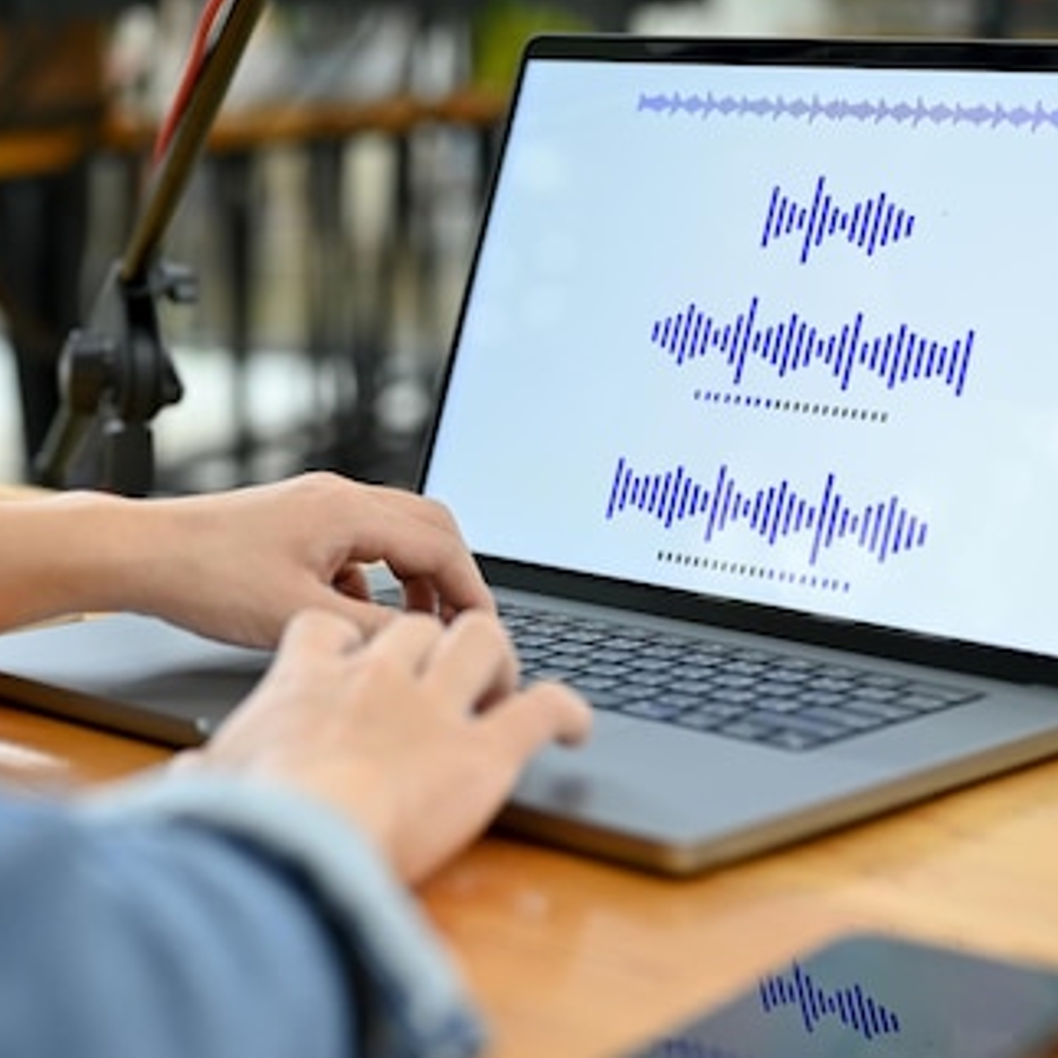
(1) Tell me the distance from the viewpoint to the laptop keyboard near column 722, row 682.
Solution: ~1.34 metres
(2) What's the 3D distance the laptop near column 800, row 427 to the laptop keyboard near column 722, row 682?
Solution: ~0.13 metres
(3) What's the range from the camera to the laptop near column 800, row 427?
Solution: ~1.43 metres
